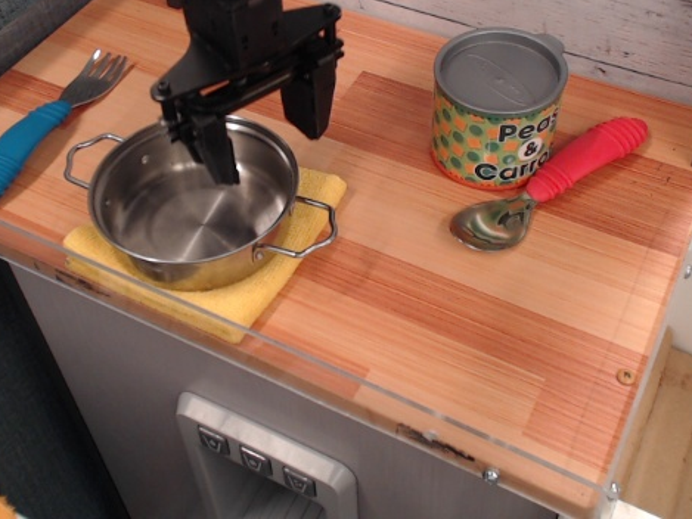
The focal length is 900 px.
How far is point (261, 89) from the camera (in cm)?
43.3
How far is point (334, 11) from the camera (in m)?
0.439
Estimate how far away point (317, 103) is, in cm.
45.2
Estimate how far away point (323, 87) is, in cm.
44.8
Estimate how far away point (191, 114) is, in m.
0.407
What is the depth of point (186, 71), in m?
0.407
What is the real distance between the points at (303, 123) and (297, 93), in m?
0.018
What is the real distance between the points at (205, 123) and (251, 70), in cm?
3.2
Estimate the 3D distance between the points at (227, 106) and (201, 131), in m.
0.022
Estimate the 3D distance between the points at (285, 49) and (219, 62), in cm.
3.2
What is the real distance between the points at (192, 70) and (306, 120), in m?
0.081
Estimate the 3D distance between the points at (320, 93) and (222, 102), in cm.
5.4
